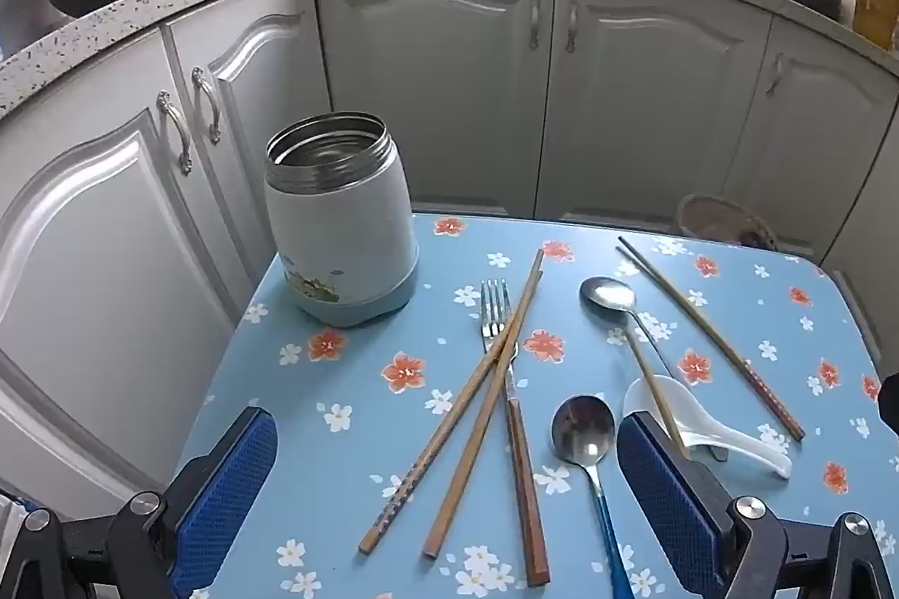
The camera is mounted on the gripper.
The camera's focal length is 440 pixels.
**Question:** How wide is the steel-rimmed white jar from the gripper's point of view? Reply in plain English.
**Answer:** 9.4 centimeters wide.

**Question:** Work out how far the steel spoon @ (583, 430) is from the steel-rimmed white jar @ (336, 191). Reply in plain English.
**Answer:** That's roughly 19.9 centimeters.

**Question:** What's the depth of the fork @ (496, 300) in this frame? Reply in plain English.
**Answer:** Close to 33.1 centimeters.

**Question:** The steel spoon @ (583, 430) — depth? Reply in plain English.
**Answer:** I'd estimate 23.7 centimeters.

